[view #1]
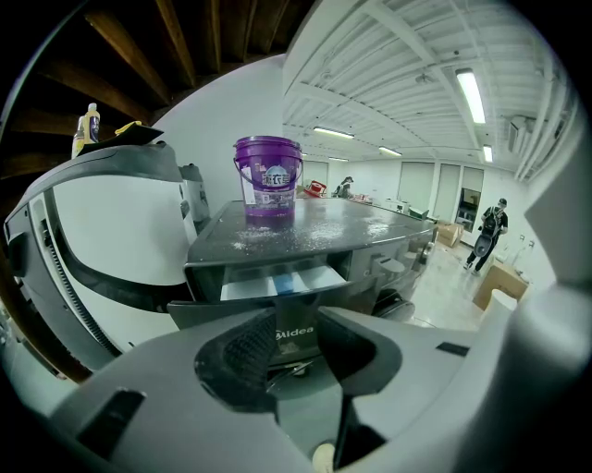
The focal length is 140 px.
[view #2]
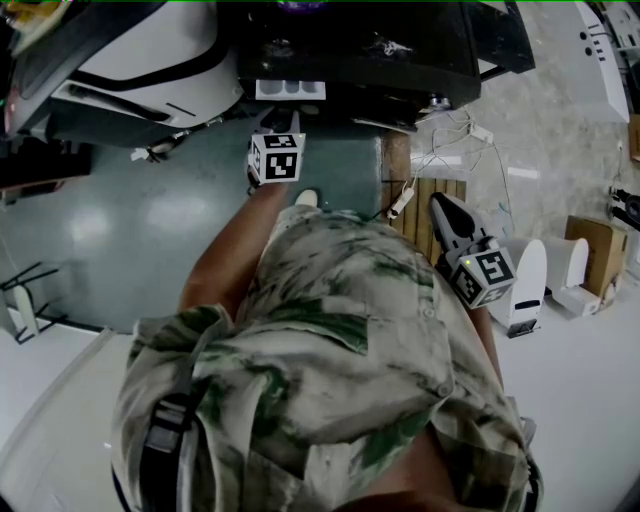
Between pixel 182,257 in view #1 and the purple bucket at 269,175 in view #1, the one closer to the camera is the purple bucket at 269,175 in view #1.
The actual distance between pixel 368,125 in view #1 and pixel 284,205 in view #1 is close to 429.7 cm.
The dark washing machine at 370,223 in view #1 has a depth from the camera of 30.2 cm.
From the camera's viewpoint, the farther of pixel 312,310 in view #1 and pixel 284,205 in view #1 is pixel 284,205 in view #1.
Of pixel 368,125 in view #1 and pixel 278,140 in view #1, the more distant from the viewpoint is pixel 368,125 in view #1.
